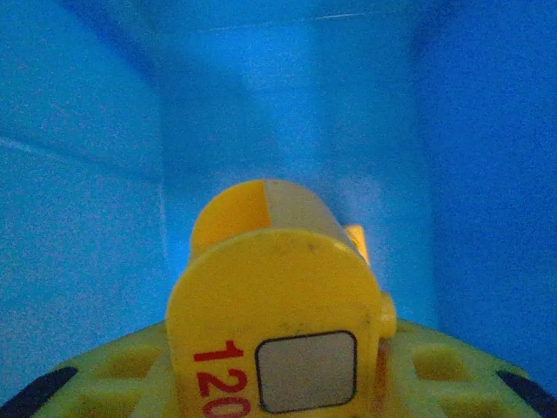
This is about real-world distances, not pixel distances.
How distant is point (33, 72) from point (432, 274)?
168mm

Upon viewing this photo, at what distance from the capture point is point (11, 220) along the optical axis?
0.285 ft

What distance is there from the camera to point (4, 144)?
0.086 m

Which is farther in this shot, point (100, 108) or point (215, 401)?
point (100, 108)

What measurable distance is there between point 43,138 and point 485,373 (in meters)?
0.124

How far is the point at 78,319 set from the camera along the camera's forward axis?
4.26 inches

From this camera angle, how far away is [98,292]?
4.69 inches

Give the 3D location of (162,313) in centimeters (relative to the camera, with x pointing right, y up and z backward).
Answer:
(-5.6, -5.0, -16.2)

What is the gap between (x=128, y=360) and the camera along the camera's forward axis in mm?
70

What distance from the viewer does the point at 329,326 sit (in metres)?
0.061

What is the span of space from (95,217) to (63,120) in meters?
0.034

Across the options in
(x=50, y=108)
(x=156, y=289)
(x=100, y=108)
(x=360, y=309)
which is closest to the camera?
(x=360, y=309)

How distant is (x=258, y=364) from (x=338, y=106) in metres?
0.130

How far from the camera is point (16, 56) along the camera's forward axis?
0.092m

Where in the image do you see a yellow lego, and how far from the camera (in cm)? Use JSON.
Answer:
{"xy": [278, 287], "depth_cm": 5.9}

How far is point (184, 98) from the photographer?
6.58 inches

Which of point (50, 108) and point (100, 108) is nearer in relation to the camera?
point (50, 108)

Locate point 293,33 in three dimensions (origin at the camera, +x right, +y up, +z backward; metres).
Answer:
(0.007, 0.085, -0.163)
